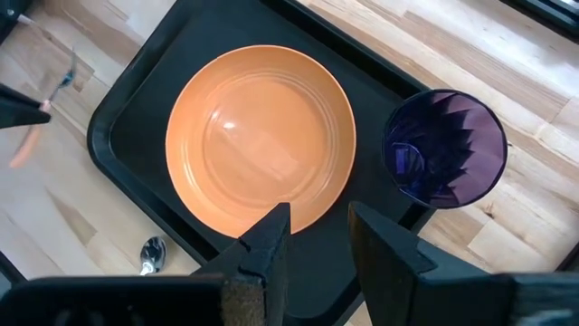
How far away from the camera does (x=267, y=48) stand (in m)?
0.39

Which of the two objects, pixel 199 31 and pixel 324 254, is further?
pixel 199 31

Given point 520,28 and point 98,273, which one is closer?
point 520,28

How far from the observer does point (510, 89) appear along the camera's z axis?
0.36 m

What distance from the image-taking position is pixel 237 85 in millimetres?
413

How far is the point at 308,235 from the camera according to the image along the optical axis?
0.39 metres

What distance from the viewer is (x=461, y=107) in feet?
0.77

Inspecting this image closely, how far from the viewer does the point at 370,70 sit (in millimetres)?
387

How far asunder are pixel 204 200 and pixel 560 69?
478mm

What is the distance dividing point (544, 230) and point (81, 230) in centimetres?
62.8

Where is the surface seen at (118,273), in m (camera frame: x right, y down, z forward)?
(-0.258, 0.160, 0.426)

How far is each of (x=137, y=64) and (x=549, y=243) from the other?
23.24 inches

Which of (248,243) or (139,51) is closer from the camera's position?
(248,243)

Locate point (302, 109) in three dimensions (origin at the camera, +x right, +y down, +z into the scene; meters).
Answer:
(0.010, -0.074, 0.397)

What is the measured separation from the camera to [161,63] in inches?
17.39

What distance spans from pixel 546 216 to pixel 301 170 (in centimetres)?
29.9

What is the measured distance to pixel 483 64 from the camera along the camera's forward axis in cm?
37.1

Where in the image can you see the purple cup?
(444,148)
